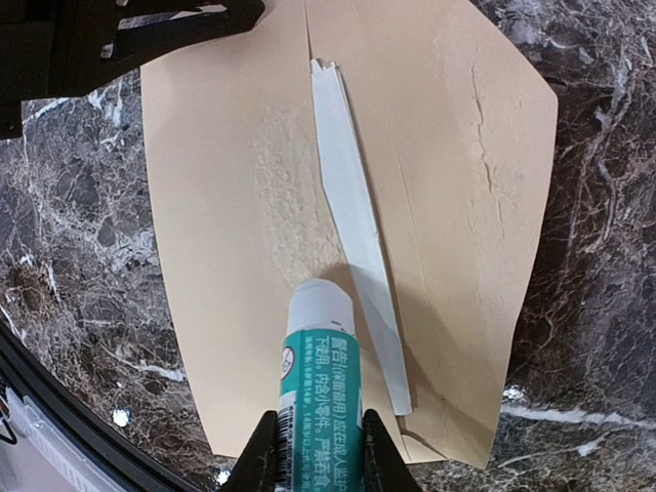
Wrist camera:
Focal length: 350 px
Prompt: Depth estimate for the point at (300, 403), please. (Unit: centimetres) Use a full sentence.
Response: Looking through the camera, the point at (300, 403) is about 8.2 centimetres away.

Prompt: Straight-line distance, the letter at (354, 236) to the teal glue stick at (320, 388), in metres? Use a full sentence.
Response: The letter at (354, 236) and the teal glue stick at (320, 388) sit about 0.054 metres from each other.

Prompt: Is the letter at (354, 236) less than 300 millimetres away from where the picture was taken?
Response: Yep

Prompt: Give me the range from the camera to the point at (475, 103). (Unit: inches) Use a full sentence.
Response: The distance between the lens and the point at (475, 103) is 4.0 inches.

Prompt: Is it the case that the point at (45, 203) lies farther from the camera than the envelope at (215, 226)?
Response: Yep

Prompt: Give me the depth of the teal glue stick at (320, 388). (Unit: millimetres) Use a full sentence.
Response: The teal glue stick at (320, 388) sits 84 millimetres from the camera.

